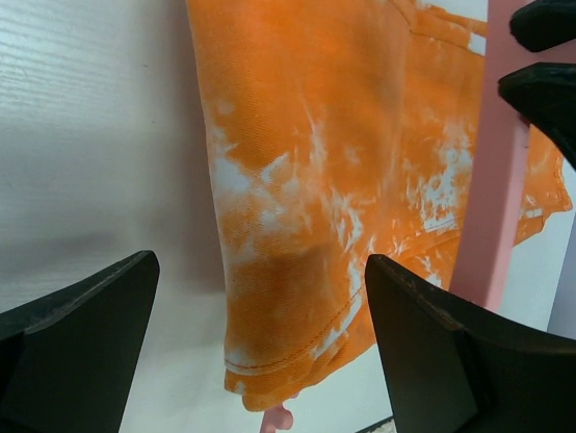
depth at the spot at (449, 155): 326 millimetres
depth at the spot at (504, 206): 130 millimetres
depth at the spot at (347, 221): 197 millimetres
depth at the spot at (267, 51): 152 millimetres
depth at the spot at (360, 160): 203 millimetres
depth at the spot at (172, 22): 194 millimetres
